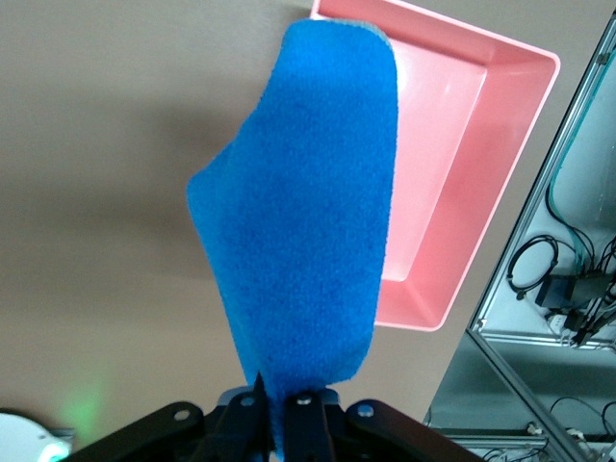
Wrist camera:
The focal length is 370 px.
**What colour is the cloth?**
Bright blue.

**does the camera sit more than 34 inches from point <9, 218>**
No

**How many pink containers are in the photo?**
There is one pink container.

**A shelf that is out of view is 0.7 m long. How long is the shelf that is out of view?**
0.7 m.

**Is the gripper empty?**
No, the gripper is holding something.

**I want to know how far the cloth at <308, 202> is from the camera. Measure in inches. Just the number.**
4.6

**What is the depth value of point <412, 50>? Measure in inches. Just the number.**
16.2

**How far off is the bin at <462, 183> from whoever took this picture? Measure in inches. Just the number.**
18.2

